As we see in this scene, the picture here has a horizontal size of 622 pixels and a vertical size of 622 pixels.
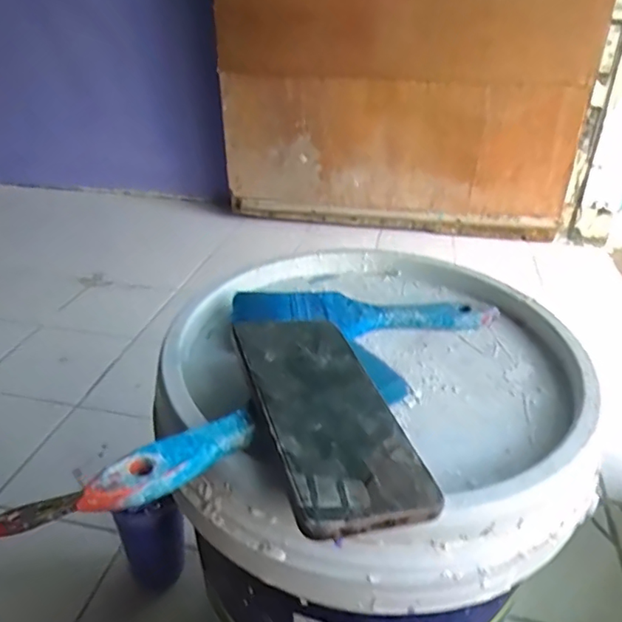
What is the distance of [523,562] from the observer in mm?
303

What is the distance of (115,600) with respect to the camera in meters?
0.594

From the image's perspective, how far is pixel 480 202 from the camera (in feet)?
4.653

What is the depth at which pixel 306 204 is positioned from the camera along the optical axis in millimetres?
1479

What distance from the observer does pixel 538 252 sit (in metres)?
1.377

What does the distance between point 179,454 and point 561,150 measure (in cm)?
131.8

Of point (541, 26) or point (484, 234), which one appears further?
point (484, 234)

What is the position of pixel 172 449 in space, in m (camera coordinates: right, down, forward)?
(-0.069, 0.069, 0.274)

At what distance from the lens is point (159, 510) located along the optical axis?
0.542m

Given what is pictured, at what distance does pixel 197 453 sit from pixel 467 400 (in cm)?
18.7

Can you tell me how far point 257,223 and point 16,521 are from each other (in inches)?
46.70

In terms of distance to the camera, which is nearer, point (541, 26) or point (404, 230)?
point (541, 26)

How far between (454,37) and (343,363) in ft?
3.840

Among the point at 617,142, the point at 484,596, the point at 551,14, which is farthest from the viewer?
the point at 617,142

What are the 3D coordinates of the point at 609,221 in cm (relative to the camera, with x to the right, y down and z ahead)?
(77.2, -23.2, 142.3)

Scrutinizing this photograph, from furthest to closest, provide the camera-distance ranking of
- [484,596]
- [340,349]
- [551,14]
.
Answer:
[551,14] → [340,349] → [484,596]

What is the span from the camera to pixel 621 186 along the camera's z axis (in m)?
1.376

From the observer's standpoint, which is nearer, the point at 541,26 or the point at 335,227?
the point at 541,26

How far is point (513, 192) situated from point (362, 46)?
1.692ft

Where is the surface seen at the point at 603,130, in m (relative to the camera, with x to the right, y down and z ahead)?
(0.698, -0.431, 1.310)

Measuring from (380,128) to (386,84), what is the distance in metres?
0.102

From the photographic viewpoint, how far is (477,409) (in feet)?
1.186

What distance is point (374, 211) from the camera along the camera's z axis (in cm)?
147.1
